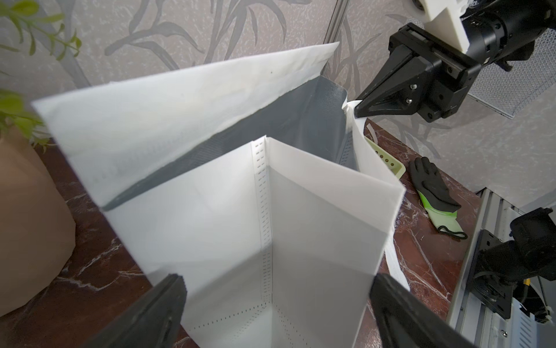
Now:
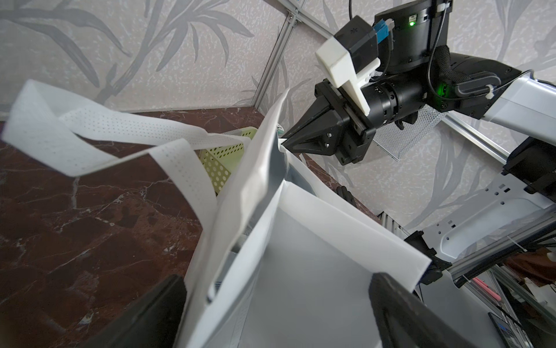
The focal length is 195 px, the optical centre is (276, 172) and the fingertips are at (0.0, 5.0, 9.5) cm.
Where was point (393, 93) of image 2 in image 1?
[498, 21]
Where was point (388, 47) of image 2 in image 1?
out of view
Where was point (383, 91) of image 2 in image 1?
[484, 22]
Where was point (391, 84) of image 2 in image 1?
[494, 11]
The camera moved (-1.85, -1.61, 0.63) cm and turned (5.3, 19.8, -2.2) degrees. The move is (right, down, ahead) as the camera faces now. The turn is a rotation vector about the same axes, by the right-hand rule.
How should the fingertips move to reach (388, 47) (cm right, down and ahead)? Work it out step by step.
In image 1: out of view, so can't triangulate
Estimated depth ≈ 22.2 cm
Right of the camera ≈ 12.8 cm
Down from the camera ≈ -13.4 cm
From the fingertips = (right, down, depth) - fingertips = (12.8, -13.4, 22.2) - (0.0, 5.0, 9.5) = (12.8, -18.4, 12.7) cm
Would closing now pinch that exact spot? no
